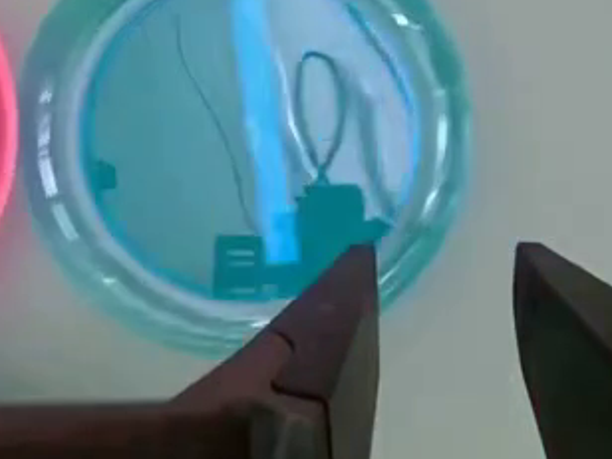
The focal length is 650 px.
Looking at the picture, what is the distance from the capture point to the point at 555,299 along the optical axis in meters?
0.08

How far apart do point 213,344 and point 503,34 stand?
158 mm

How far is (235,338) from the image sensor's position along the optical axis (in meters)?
0.24

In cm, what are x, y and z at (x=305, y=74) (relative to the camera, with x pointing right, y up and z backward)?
(0.0, 5.8, -24.0)

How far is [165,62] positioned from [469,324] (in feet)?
0.49

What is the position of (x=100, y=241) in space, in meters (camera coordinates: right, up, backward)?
(-0.073, -0.004, -0.241)

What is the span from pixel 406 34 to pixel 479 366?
127 mm

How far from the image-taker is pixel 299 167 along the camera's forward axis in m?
0.24

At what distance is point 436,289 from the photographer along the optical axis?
236mm

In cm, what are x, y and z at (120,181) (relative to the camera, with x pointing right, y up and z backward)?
(-6.7, 1.8, -24.2)

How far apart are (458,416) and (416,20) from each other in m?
0.15

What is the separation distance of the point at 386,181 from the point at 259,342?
0.560ft

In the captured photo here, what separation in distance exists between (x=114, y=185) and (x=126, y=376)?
68 mm

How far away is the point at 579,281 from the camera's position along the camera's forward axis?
0.09 metres

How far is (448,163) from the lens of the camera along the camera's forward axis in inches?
9.23

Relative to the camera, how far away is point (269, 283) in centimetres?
23.8

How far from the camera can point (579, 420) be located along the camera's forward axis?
7.7cm

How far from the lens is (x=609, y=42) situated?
236 millimetres
